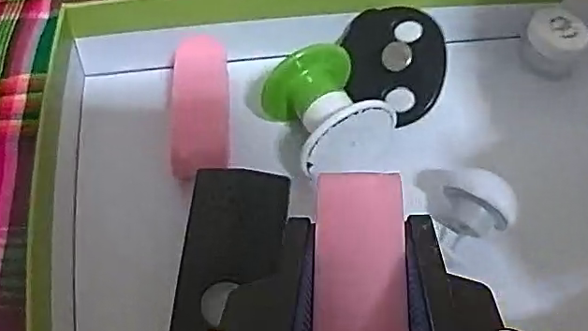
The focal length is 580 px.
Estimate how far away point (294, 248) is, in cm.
10.6
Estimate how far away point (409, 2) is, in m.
0.217
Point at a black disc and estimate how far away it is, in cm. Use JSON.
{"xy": [395, 48], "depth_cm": 19.6}
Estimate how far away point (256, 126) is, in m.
0.197
